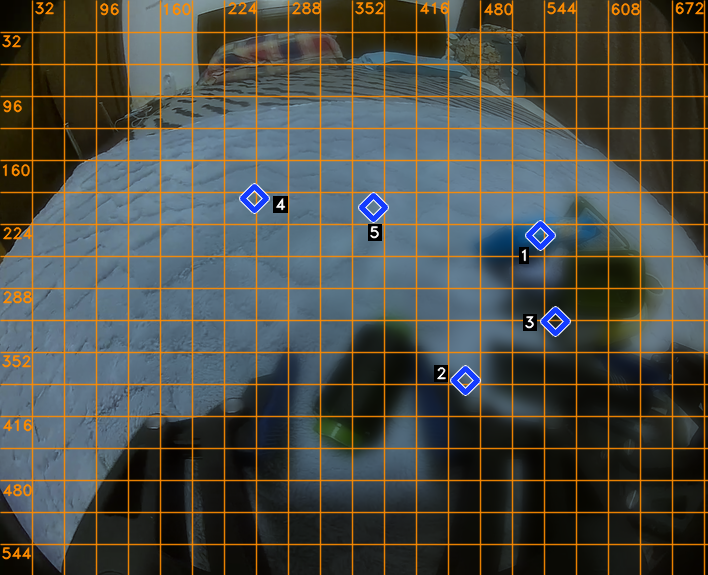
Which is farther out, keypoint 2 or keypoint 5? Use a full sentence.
Comparing keypoint 5 and keypoint 2, the more distant object is keypoint 5.
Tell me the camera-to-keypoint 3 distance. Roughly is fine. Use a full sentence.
Along the camera's viewing axis, keypoint 3 is 13 cm out.
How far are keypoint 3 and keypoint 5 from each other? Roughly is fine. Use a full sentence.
From keypoint 3 to keypoint 5 it is 15 cm.
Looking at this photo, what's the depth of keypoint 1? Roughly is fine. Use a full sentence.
From the viewpoint of this photo, keypoint 1 is 13 cm away.
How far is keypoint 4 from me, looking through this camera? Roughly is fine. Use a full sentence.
The camera is separated from keypoint 4 by 20 cm.
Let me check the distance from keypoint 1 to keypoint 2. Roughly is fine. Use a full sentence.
Taking depth into account, keypoint 1 and keypoint 2 are 9 cm apart.
